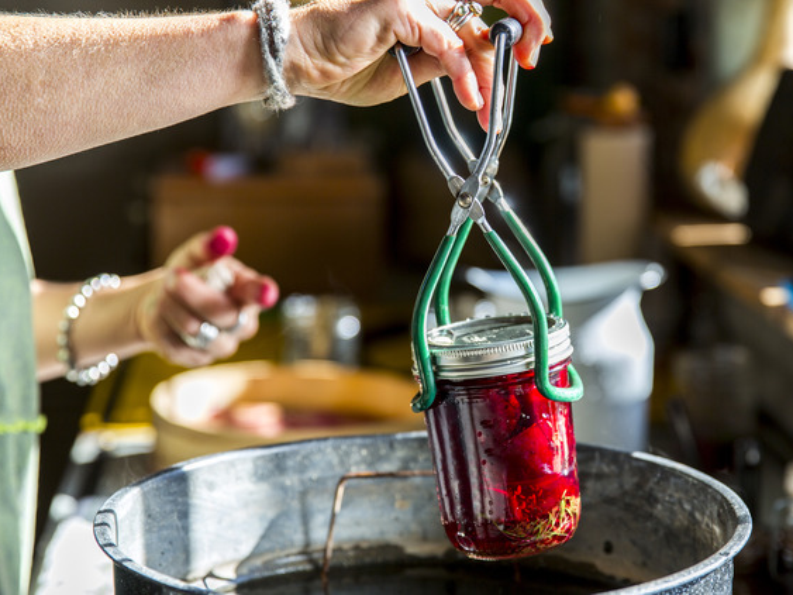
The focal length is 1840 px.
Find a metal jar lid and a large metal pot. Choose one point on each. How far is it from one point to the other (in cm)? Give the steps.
Metal jar lid: at (493, 346), depth: about 89.8 cm
Large metal pot: at (404, 529), depth: about 110.2 cm
Difference across the image: about 12.8 cm
Depth difference = 110.2 - 89.8 = 20.4 cm
Total distance = sqrt(difference across the image^2 + depth difference^2) = sqrt(12.8^2 + 20.4^2) = 24.1 cm
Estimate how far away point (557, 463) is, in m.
0.935
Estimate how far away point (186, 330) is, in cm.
131.2
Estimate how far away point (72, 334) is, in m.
1.426
